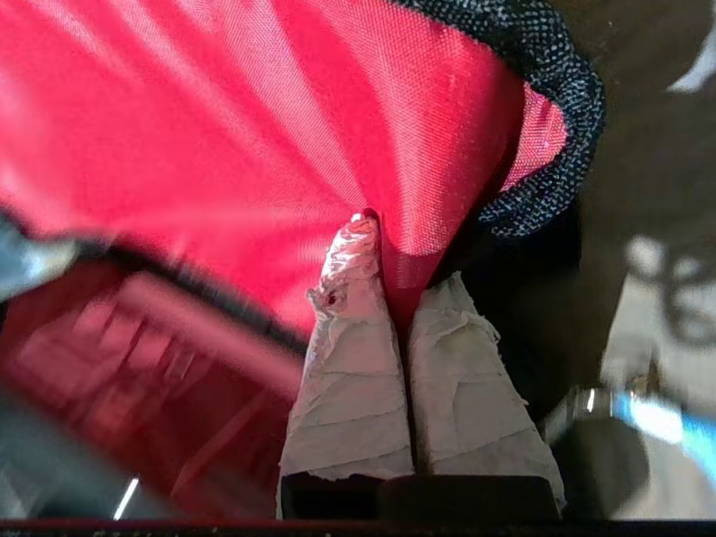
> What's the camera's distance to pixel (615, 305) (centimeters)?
Pixel (615, 305) sits about 21.6 cm away.
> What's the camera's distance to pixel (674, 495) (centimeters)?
Pixel (674, 495) sits about 24.3 cm away.
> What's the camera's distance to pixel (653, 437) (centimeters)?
Pixel (653, 437) sits about 23.4 cm away.
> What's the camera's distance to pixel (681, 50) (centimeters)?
Pixel (681, 50) sits about 17.0 cm away.
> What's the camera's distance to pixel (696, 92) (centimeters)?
Pixel (696, 92) sits about 17.3 cm away.
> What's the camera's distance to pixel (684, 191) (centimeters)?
Pixel (684, 191) sits about 18.7 cm away.
